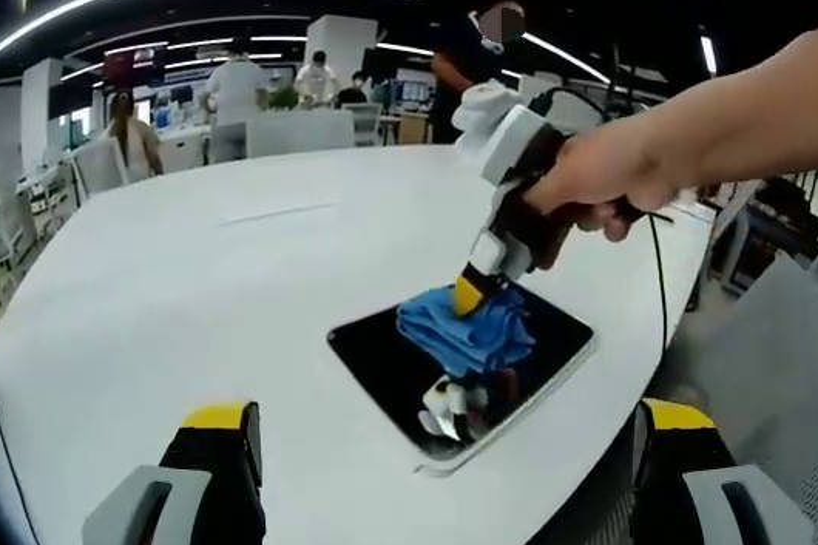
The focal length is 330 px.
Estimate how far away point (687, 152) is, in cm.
14.3
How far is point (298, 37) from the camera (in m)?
3.877
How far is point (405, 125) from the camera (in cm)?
416.9
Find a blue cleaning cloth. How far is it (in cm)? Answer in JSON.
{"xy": [488, 340], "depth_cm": 26.6}
